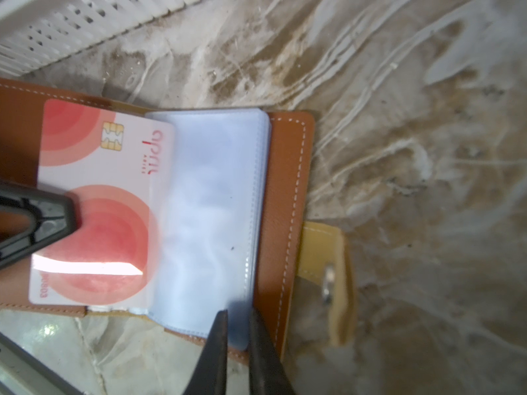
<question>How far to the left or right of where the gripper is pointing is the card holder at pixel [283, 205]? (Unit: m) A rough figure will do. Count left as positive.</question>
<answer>-0.02</answer>
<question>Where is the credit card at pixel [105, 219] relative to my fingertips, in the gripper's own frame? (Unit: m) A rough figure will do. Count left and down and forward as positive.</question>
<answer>[+0.06, -0.03, +0.02]</answer>
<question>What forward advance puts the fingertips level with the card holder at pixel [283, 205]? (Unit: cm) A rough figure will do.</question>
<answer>2</answer>
